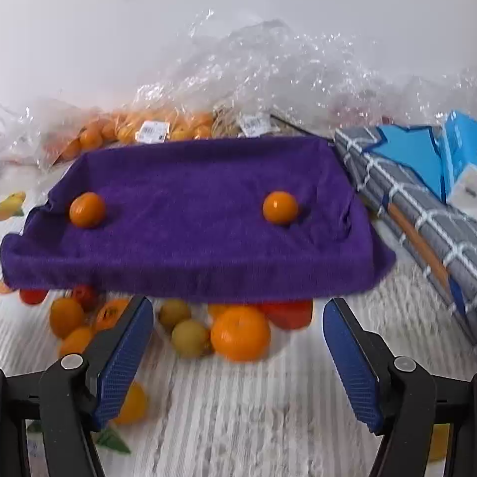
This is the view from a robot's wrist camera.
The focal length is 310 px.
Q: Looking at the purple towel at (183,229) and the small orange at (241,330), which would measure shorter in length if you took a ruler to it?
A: The small orange
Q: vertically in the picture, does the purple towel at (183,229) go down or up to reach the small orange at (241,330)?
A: Down
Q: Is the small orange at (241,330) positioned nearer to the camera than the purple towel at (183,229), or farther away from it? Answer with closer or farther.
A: Closer
